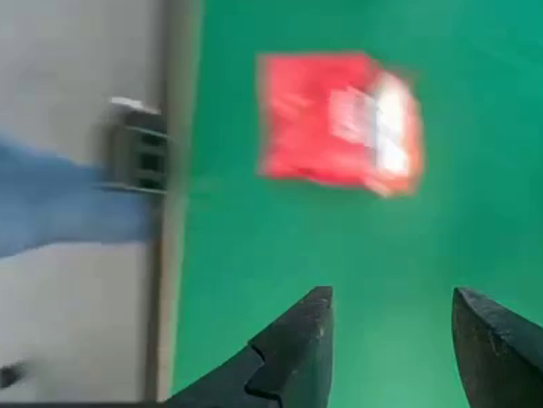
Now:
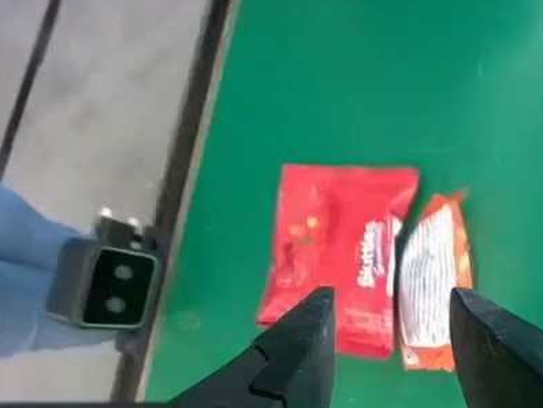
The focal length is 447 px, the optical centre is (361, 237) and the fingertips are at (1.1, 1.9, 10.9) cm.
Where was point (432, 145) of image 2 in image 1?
[375, 36]
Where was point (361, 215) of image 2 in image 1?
[330, 89]
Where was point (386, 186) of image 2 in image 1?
[347, 68]
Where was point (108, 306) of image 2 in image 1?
[145, 175]
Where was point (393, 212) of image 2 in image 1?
[354, 86]
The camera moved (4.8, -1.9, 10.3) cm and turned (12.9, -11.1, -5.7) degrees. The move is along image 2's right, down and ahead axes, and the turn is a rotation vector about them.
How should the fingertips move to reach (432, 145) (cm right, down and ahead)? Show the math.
Match in image 1: (375, 36)
Lens distortion: small
Without the rotation = (375, 36) rotated by (-12.9, 11.1, 5.7) degrees = (474, 150)
Parallax in x = 474 − 432 = 42 px
Pixels from centre = 474 − 361 = 113 px
Depth = (focal length × move right − pixels from centre × move ahead) / parallax = (447 × 4.8 − 113 × 10.3) / 42 = (2145.6 − 1163.9) / 42 = 981.7 / 42 = 23.4 cm
Right of the camera = (x − centre x) × depth / focal length = (432 − 361) × 23.4 / 447 = 3.7 cm
Down from the camera = (y − centre y) × depth / focal length = (145 − 237) × 23.4 / 447 = -4.8 cm
Offset = (right, down, depth) − fingertips = (3.7, -4.8, 23.4) − (1.1, 1.9, 10.9) = (2.6, -6.7, 12.5) cm
Is that point where the fingertips would close? no
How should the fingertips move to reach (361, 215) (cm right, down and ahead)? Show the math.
Match in image 1: (330, 89)
Lens distortion: small
Without the rotation = (330, 89) rotated by (-12.9, 11.1, 5.7) degrees = (426, 196)
Parallax in x = 426 − 361 = 65 px
Pixels from centre = 426 − 361 = 65 px
Depth = (focal length × move right − pixels from centre × move ahead) / parallax = (447 × 4.8 − 65 × 10.3) / 65 = (2145.6 − 669.5) / 65 = 1476.1 / 65 = 22.7 cm
Right of the camera = (x − centre x) × depth / focal length = (361 − 361) × 22.7 / 447 = 0.0 cm
Down from the camera = (y − centre y) × depth / focal length = (215 − 237) × 22.7 / 447 = -1.1 cm
Offset = (right, down, depth) − fingertips = (0.0, -1.1, 22.7) − (1.1, 1.9, 10.9) = (-1.1, -3.0, 11.8) cm
Is that point where the fingertips would close? no
